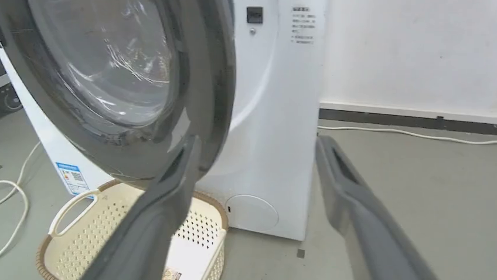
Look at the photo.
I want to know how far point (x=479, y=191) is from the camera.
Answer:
Approximately 736mm.
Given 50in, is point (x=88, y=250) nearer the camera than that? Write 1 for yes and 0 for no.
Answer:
1
